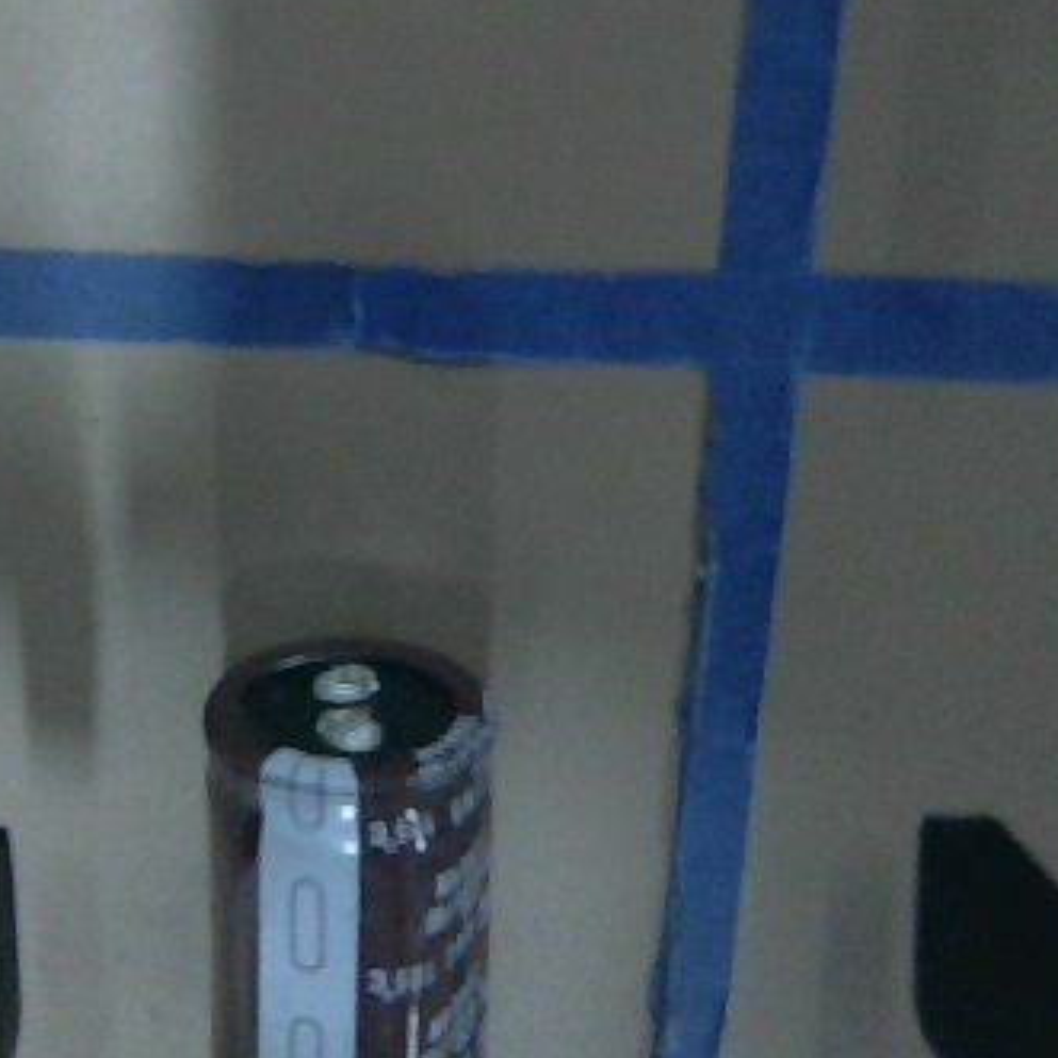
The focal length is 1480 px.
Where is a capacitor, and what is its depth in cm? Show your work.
Location: (346, 743)
Edges: (215, 863), (487, 863)
Apparent size = 487 - 215 = 272 px
Real size ≈ 2.7 cm
Depth = focal length * real size / apparent size = 1480 * 2.7 / 272 = 14.7 cm
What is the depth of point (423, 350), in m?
0.158
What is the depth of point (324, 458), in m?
0.162
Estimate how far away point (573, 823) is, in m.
0.172
